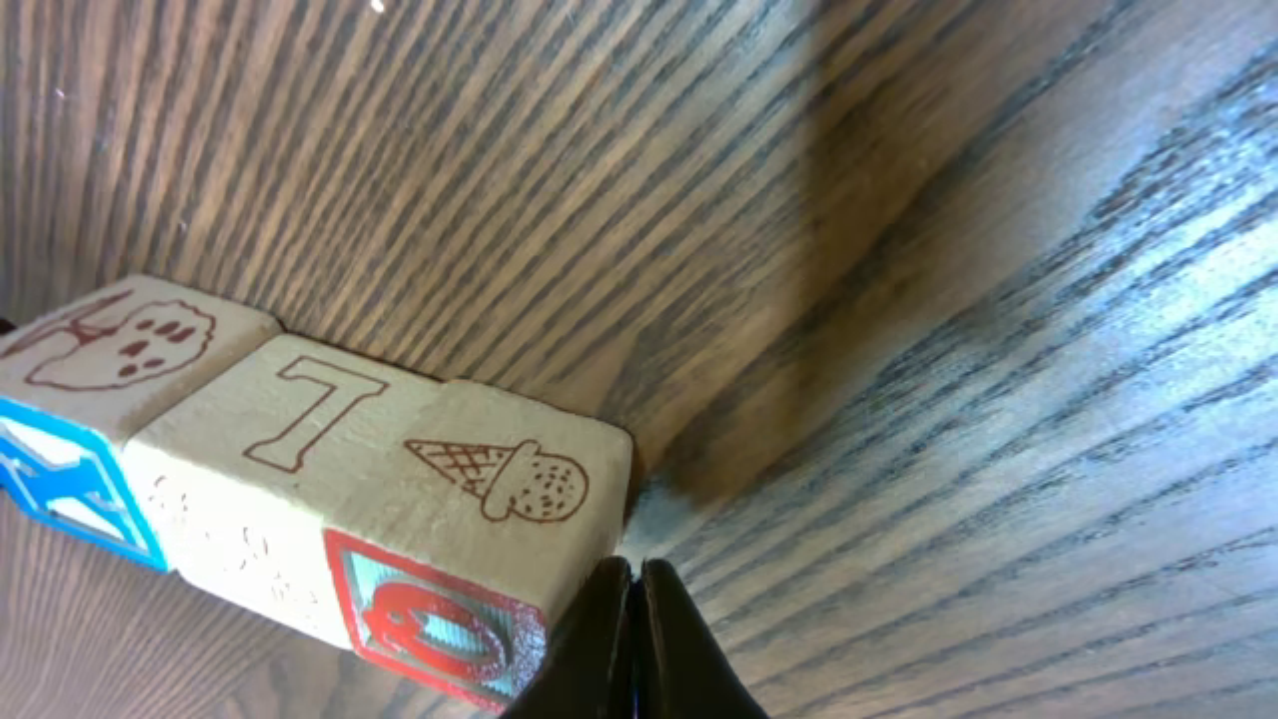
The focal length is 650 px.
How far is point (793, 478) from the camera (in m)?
0.089
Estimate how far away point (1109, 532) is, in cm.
7.8
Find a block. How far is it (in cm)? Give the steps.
Pixel: (104, 362)
Edge pixels: (50, 523), (166, 282)
Size in pixels = √((166 - 50)² + (523 - 282)²) = 267 px
True size ≈ 4.0 cm
Distance from the camera = focal length × true size / size in pixels = 650 × 4.0 / 267 = 9.7 cm
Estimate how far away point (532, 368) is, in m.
0.093
